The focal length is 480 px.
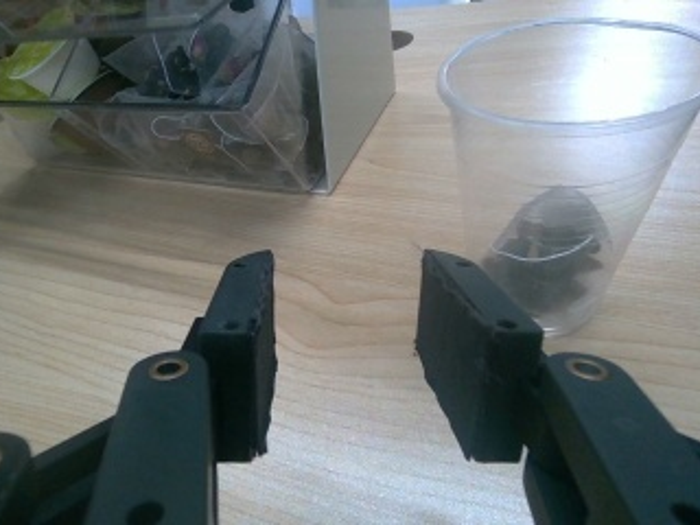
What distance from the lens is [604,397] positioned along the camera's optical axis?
66 mm

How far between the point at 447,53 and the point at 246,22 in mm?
182

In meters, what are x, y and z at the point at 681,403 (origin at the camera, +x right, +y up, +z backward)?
(0.106, -0.045, -0.161)

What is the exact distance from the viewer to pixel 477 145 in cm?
13.7

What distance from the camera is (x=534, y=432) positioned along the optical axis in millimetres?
75

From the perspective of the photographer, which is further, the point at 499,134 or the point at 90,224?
the point at 90,224

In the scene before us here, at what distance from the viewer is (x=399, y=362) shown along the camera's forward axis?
185 millimetres

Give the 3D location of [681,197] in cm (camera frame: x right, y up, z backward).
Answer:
(14.9, 2.9, -22.8)

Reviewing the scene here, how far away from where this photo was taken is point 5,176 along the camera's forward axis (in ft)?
1.15

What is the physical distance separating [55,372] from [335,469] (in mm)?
137

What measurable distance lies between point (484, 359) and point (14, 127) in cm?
34.7

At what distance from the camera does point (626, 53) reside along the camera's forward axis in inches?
6.08

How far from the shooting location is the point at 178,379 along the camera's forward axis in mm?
66

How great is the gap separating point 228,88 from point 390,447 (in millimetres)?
182

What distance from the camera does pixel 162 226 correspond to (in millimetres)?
271

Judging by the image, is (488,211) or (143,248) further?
(143,248)

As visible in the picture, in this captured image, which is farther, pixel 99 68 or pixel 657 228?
pixel 99 68

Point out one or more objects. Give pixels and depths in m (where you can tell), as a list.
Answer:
- dark tea bag [550, 239]: 0.152 m
- clear plastic cup [578, 165]
